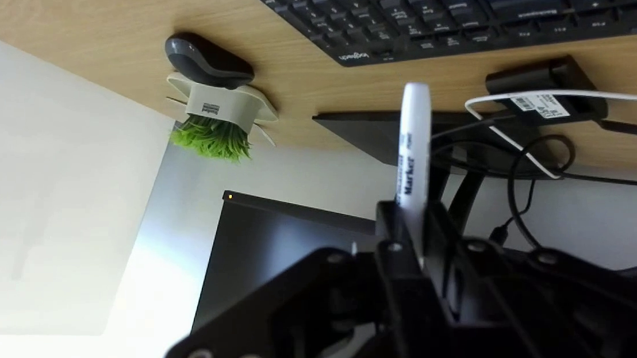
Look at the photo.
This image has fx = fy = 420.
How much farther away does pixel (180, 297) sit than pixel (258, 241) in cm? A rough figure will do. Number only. 41
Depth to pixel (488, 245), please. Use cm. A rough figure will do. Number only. 13
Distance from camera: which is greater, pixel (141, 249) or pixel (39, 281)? pixel (141, 249)
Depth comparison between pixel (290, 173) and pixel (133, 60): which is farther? pixel (290, 173)
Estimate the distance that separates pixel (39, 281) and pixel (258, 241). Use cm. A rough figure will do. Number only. 53
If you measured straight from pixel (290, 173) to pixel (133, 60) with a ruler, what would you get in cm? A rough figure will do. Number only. 40
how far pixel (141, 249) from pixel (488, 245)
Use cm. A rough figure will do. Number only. 113
